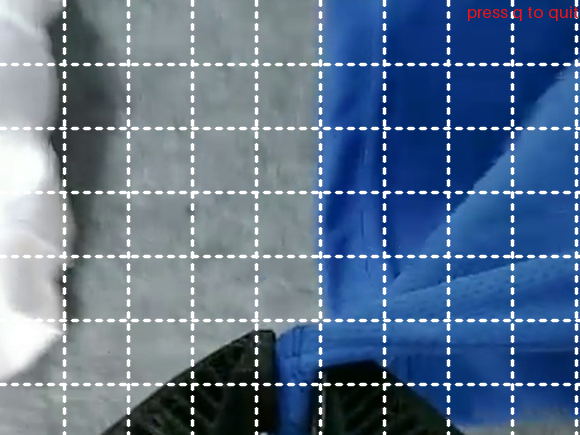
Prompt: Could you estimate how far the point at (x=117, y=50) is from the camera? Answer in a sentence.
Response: The point at (x=117, y=50) has a depth from the camera of 18.5cm.

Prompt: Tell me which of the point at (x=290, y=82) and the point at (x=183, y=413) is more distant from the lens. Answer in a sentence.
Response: When the point at (x=290, y=82) and the point at (x=183, y=413) are compared by camera distance, the farther is the point at (x=290, y=82).

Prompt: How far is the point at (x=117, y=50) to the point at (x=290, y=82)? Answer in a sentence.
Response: As the crow flies, the point at (x=117, y=50) to the point at (x=290, y=82) is 4.7cm.

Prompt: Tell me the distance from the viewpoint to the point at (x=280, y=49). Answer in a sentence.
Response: The point at (x=280, y=49) is at a depth of 18.2cm.

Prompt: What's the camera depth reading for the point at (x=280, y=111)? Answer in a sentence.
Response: Relative to the camera, the point at (x=280, y=111) sits at a depth of 18.4cm.

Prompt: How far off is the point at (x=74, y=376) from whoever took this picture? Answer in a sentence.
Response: The picture puts the point at (x=74, y=376) at a depth of 20.2cm.

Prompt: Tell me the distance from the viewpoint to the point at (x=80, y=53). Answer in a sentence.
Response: Measured from the camera, the point at (x=80, y=53) is 18.6cm away.

